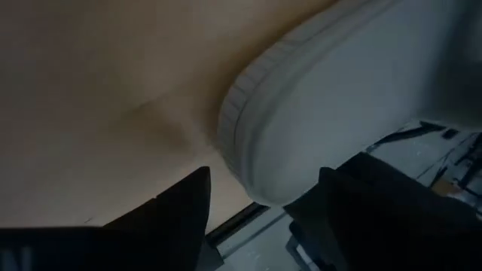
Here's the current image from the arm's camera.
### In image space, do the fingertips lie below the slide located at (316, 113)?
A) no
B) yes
B

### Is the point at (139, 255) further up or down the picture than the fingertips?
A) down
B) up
A

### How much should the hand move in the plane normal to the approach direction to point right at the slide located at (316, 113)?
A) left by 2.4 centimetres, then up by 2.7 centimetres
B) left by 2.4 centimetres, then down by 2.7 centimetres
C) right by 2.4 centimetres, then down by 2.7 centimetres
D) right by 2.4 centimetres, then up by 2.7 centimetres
D

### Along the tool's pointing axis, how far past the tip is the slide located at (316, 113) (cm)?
1.3 centimetres

